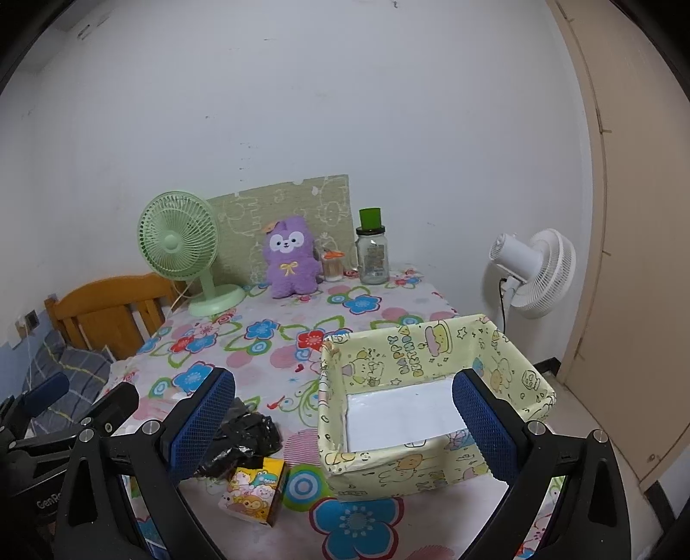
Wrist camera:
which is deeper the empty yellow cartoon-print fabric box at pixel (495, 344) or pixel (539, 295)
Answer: Pixel (539, 295).
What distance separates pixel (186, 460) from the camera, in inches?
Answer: 2.4 inches.
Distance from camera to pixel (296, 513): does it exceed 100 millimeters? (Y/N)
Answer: Y.
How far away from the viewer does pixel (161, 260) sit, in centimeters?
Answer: 51.4 centimeters.
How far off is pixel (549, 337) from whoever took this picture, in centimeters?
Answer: 100.0 centimeters.
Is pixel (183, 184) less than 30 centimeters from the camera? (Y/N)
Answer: N.
